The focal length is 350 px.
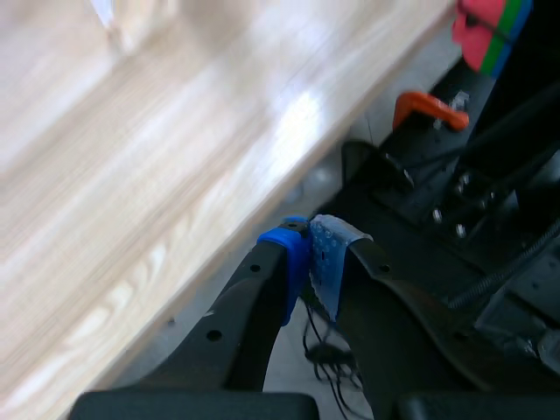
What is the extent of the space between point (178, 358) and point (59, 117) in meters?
0.315

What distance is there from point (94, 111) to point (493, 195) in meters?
0.392

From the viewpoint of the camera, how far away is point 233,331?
6.7cm

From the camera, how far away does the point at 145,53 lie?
0.979 ft

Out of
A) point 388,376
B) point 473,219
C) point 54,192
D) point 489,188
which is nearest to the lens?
point 388,376

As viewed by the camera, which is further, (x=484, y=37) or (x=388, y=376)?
(x=484, y=37)

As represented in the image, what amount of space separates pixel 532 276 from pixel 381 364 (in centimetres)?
36.8

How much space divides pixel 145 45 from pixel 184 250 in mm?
203

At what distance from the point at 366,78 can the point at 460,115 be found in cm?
27.0

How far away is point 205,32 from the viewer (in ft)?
0.948

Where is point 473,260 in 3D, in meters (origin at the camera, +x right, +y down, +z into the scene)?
(0.211, 0.048, 0.379)

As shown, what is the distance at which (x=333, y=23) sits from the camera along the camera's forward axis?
258 mm

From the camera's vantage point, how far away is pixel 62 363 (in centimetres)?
21.0

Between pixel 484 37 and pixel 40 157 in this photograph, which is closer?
pixel 484 37

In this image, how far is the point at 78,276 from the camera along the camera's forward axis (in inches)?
9.08

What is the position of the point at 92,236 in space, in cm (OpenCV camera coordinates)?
(-13.4, 1.4, 24.0)

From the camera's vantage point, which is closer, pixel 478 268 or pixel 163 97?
pixel 163 97

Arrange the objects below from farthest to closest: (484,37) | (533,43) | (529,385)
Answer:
(484,37) > (533,43) > (529,385)

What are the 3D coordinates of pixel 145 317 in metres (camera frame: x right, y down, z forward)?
(-0.084, 0.061, 0.209)

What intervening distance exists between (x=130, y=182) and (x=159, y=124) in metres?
0.051

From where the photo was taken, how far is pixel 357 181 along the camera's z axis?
1.478 ft

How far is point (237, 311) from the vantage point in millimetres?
73

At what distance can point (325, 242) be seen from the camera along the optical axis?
0.356 feet
